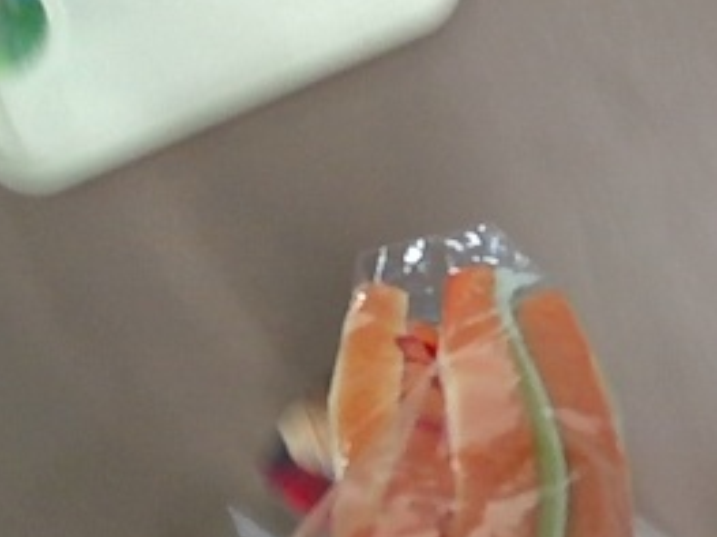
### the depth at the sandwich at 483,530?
12.6 centimetres

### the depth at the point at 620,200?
51.7 centimetres

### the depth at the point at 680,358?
51.3 centimetres

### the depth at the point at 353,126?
54.4 centimetres

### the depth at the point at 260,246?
55.5 centimetres

